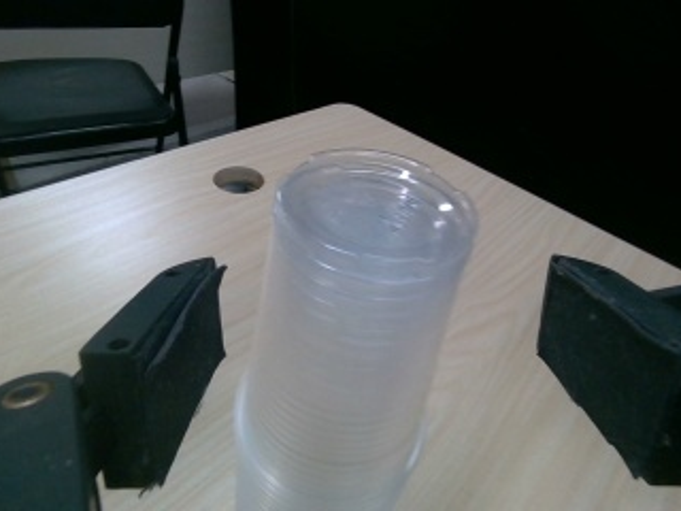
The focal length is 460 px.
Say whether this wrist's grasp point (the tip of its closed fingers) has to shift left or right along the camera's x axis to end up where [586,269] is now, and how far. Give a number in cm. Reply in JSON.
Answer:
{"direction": "right", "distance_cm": 3.9}

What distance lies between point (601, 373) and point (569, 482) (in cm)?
23.1

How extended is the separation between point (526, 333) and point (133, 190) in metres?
0.35

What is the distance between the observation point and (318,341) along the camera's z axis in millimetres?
117

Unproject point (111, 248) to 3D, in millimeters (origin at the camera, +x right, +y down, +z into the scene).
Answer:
(-176, -6, 351)

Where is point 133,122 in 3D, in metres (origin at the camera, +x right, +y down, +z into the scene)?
(-0.451, -0.289, 0.990)

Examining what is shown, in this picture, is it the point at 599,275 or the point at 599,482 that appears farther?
the point at 599,482

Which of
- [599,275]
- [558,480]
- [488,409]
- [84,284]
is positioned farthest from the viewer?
[84,284]

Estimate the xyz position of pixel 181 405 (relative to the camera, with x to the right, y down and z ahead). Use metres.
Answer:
(-0.027, 0.026, 0.078)

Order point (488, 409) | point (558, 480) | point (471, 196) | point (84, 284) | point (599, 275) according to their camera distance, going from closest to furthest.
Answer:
1. point (599, 275)
2. point (558, 480)
3. point (488, 409)
4. point (84, 284)
5. point (471, 196)

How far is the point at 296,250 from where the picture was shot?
109mm

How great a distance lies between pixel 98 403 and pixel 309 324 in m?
0.06

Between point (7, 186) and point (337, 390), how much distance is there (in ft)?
4.98

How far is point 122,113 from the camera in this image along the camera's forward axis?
98.2cm

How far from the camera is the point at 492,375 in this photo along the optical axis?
0.31 metres

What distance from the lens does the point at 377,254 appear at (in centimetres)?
10.9

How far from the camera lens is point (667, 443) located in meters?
0.07

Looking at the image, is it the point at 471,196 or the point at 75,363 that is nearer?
the point at 75,363

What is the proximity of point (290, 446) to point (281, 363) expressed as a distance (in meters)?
0.03

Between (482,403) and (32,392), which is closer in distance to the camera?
(32,392)

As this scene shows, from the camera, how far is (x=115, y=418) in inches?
2.62

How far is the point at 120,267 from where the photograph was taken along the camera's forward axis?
1.105ft

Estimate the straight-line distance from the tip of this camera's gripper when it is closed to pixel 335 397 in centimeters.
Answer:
3.6

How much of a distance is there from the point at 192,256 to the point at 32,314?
0.11 m

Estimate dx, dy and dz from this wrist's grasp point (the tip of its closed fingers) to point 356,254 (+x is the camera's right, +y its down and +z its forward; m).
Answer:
(-0.006, -0.007, -0.006)

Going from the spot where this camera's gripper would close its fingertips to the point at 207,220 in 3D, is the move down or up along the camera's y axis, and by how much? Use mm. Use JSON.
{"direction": "up", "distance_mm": 37}

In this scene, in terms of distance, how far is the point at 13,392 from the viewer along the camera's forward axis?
0.206 ft
